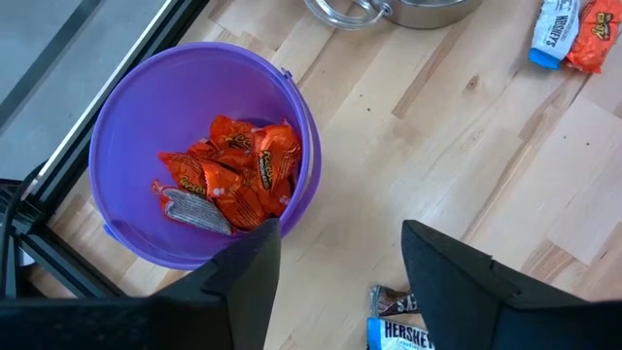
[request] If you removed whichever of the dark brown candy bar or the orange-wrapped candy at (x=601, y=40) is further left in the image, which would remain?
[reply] the orange-wrapped candy
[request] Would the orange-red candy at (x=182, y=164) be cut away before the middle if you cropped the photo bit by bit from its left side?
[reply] yes
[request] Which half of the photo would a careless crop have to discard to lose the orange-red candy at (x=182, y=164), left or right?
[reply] left
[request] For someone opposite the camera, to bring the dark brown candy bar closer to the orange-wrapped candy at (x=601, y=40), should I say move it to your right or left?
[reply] left
